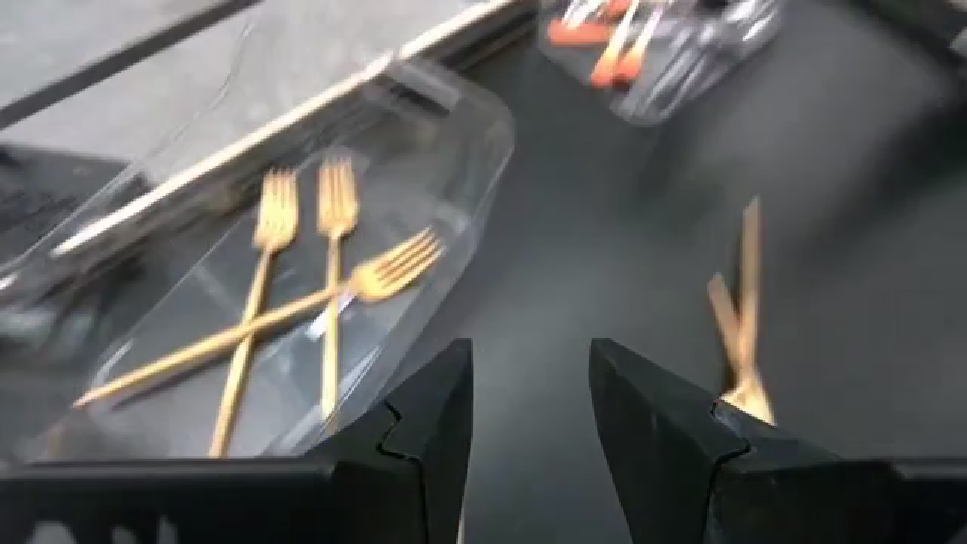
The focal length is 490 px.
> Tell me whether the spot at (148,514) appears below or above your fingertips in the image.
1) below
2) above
1
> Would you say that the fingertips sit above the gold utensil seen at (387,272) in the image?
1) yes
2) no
2
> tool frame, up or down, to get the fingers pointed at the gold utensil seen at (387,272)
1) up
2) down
2
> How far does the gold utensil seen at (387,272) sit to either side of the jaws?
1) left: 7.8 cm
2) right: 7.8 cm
1
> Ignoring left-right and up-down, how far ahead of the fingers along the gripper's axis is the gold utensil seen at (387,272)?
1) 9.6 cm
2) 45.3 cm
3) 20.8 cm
3
